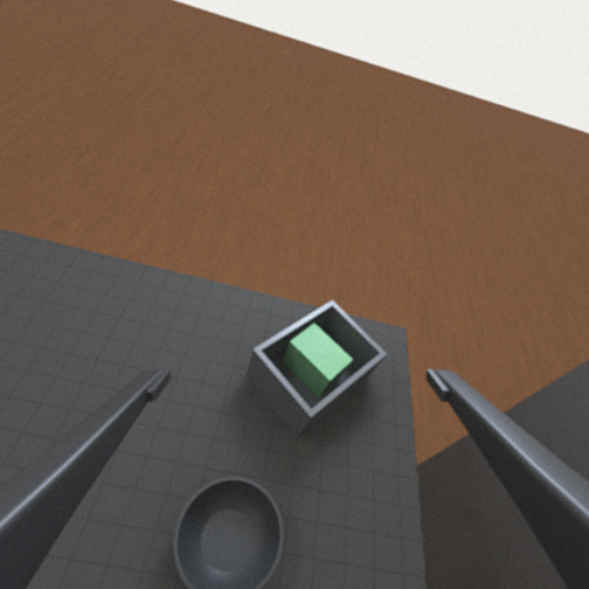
Query: Checking: how far is the block located at (316,359) from my camera right now, in mm? Format: JSON
Result: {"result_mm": 456}
Query: Checking: how far is point (500,588) from my camera right now, in mm? Format: JSON
Result: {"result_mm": 670}
Query: Checking: how far is the bin located at (284,392) from my camera right now, in mm? Format: JSON
Result: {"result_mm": 421}
Query: Checking: how far is point (175,346) from my camera right now, in mm? Format: JSON
Result: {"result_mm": 483}
Query: Checking: how far is the bowl located at (228,540) from my camera right now, in mm? Format: JSON
Result: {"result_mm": 364}
